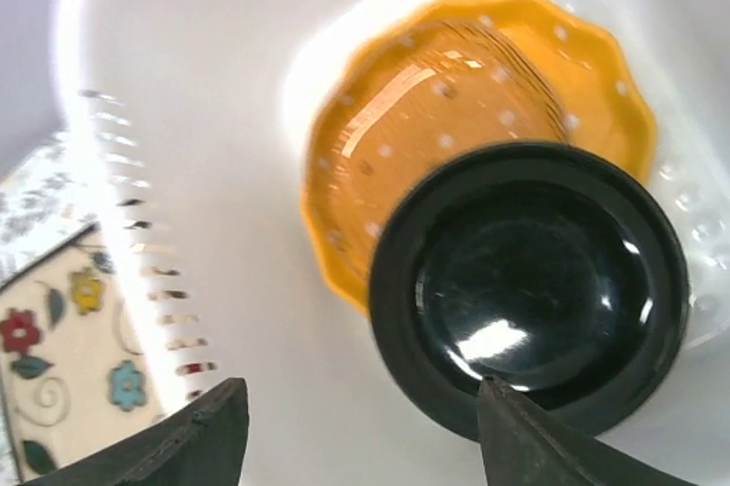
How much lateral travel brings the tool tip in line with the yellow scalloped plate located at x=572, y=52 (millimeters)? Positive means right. +106
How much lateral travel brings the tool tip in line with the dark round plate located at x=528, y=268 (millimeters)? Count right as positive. +78
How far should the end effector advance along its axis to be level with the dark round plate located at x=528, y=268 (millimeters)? 112
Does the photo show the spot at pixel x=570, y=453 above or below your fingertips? below
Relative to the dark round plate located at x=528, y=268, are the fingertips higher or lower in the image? lower
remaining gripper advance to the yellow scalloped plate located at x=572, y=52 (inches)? 8.3
